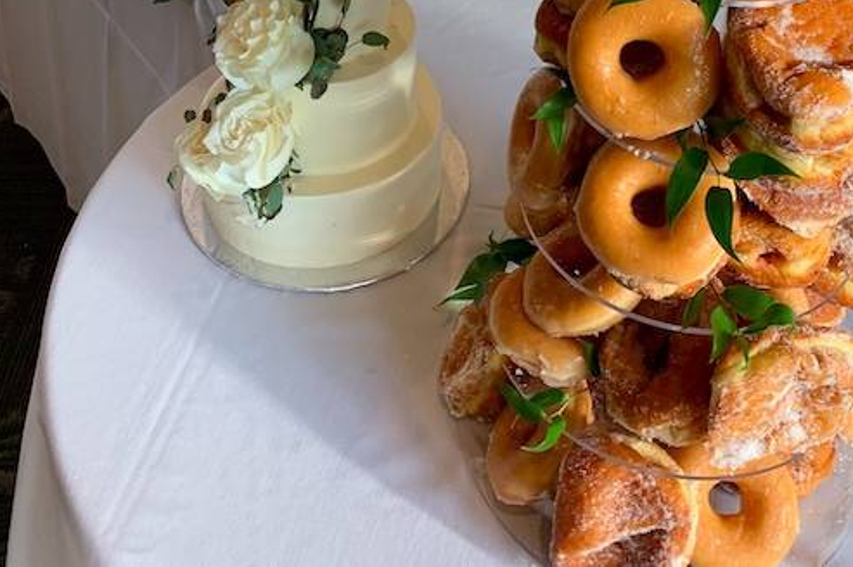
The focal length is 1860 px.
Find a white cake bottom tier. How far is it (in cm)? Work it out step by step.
Location: (348, 201)
Endpoints: (246, 254), (440, 152)
Size in the image = √((440 - 246)² + (254 - 152)²) = 219 px
Real size ≈ 16.8 cm
Depth = focal length · real size / size in the image = 1860 · 16.8 / 219 = 142.7 cm
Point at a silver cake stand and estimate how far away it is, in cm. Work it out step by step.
Location: (338, 273)
Endpoints: (213, 260), (462, 211)
Size in the image = √((462 - 213)² + (260 - 211)²) = 254 px
Real size ≈ 19.8 cm
Depth = focal length · real size / size in the image = 1860 · 19.8 / 254 = 145.0 cm
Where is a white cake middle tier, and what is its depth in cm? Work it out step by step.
Location: (362, 102)
Endpoints: (312, 175), (414, 14)
Size in the image = √((414 - 312)² + (175 - 14)²) = 191 px
Real size ≈ 14.4 cm
Depth = focal length · real size / size in the image = 1860 · 14.4 / 191 = 140.2 cm
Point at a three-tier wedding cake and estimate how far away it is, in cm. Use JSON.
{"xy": [319, 97], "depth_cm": 136.3}
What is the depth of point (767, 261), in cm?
119.5
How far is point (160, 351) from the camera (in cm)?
136.3
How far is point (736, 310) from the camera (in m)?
1.176
